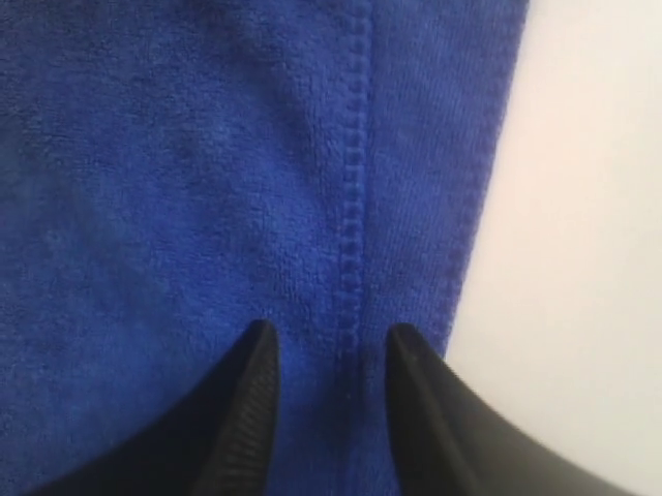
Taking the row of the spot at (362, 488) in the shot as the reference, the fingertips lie above it.
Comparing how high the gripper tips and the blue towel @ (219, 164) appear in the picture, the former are lower.
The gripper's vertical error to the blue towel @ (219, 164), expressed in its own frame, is 0.041 meters up.
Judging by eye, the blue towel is 0.130 meters from the camera.
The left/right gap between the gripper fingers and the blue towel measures 0.027 meters to the left.
